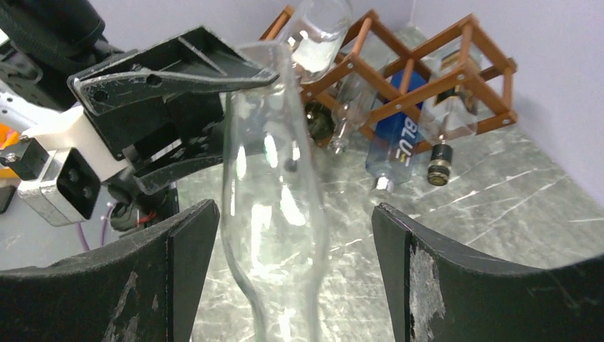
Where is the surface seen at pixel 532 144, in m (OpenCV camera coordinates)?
(0.435, -0.049, 0.592)

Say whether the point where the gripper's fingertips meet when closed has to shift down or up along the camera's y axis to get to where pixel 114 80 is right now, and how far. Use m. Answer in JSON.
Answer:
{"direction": "up", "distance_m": 0.074}

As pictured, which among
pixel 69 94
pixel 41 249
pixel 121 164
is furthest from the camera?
pixel 41 249

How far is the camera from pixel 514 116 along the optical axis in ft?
1.44

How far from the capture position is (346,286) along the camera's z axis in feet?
1.65

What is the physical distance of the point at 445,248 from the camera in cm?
8.6

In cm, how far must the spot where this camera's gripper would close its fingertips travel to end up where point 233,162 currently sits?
5.6

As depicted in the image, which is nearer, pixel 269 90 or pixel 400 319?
pixel 400 319

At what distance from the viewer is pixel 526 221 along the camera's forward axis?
514mm

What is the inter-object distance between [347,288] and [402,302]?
0.43m

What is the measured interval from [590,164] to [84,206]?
69.4cm

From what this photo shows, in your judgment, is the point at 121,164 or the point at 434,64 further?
the point at 434,64

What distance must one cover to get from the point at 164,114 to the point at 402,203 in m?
0.45

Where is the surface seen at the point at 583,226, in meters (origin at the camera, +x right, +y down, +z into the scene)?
(0.447, 0.093, 0.495)

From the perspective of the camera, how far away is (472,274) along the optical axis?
6.1cm

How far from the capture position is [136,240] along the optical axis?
0.09 metres

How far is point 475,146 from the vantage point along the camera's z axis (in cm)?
60.8

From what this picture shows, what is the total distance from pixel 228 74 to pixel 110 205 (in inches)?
23.65

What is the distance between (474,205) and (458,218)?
3.9 cm

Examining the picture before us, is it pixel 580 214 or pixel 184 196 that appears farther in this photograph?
pixel 184 196

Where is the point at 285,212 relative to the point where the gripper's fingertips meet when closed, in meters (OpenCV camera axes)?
(-0.006, 0.004, 0.014)

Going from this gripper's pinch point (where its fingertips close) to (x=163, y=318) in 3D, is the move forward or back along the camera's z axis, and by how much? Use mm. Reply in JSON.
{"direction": "back", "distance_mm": 55}

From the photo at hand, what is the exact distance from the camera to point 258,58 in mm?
234

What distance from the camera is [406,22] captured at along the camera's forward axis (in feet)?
2.88

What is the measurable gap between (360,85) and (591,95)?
1.161 feet

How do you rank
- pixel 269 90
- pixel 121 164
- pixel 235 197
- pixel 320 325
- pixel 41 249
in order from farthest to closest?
pixel 41 249 → pixel 320 325 → pixel 121 164 → pixel 269 90 → pixel 235 197

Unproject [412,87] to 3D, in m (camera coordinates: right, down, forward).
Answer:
(0.184, -0.144, 0.540)
